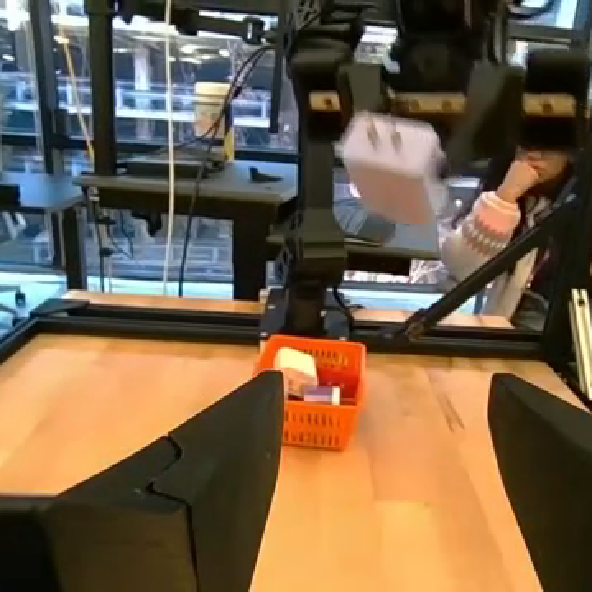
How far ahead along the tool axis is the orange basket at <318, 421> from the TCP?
34.6 cm or so.
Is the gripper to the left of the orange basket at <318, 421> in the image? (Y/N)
N
